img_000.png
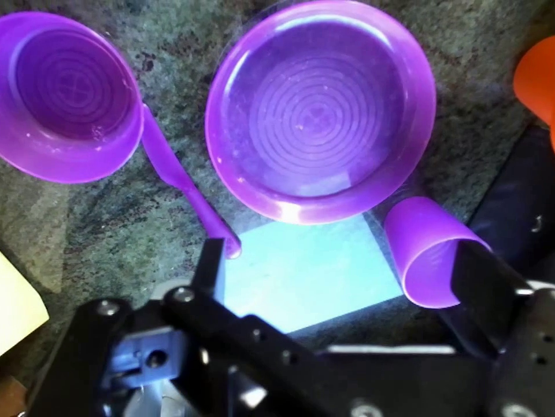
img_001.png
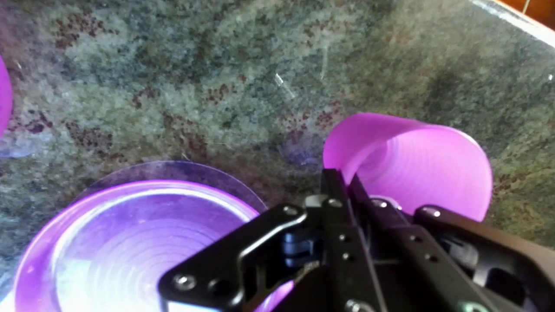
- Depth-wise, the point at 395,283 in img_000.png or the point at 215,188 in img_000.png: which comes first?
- the point at 215,188 in img_000.png
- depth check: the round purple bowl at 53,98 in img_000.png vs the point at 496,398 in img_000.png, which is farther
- the round purple bowl at 53,98 in img_000.png
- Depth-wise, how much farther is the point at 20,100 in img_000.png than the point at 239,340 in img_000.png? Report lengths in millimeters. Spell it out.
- two hundred thirty-five millimetres
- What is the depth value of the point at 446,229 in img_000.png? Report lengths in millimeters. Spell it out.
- three hundred forty-nine millimetres
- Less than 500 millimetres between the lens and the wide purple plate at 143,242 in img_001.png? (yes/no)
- yes
